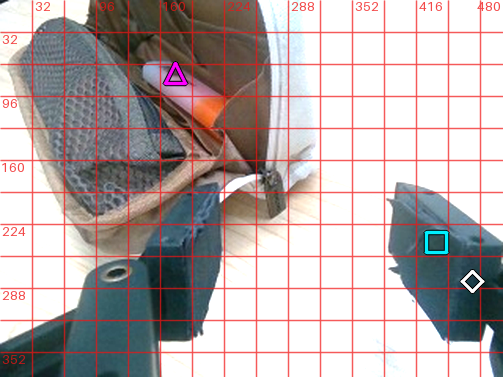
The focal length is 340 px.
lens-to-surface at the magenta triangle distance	24 cm
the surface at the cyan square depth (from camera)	7 cm
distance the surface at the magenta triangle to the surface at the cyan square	21 cm
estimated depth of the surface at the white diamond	7 cm
